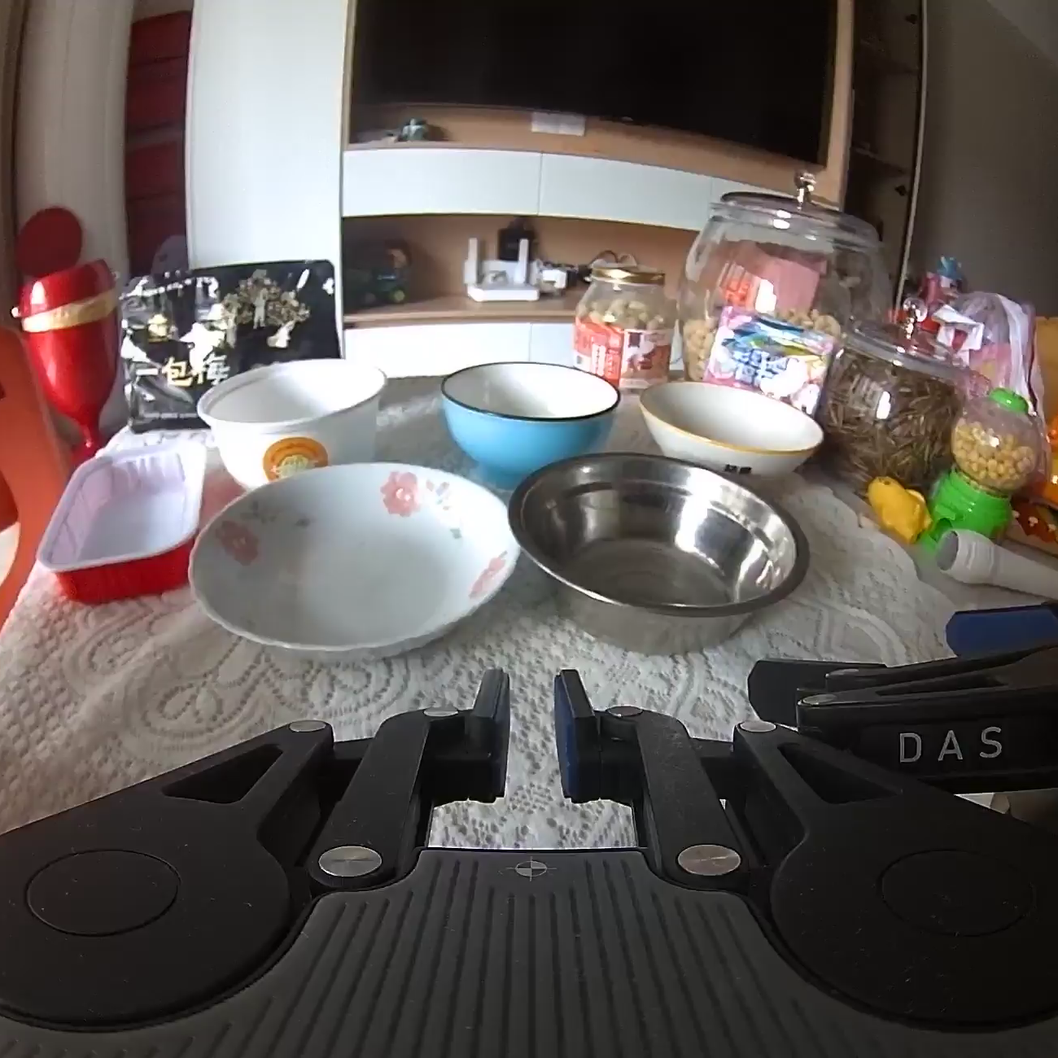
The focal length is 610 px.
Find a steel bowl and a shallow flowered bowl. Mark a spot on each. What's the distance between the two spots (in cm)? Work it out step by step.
Steel bowl: pixel (659, 548), depth ≈ 41.1 cm
Shallow flowered bowl: pixel (354, 556), depth ≈ 38.1 cm
Difference across the image ≈ 20.2 cm
Depth difference = 41.1 - 38.1 = 3.0 cm
Total distance = sqrt(difference across the image^2 + depth difference^2) = sqrt(20.2^2 + 3.0^2) = 20.4 cm
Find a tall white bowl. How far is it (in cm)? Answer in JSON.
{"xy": [293, 424], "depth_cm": 37.4}
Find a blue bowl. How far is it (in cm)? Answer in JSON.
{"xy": [531, 421], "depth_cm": 41.3}
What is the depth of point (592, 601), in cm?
30.1
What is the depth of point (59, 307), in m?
1.034
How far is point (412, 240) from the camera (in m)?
1.844
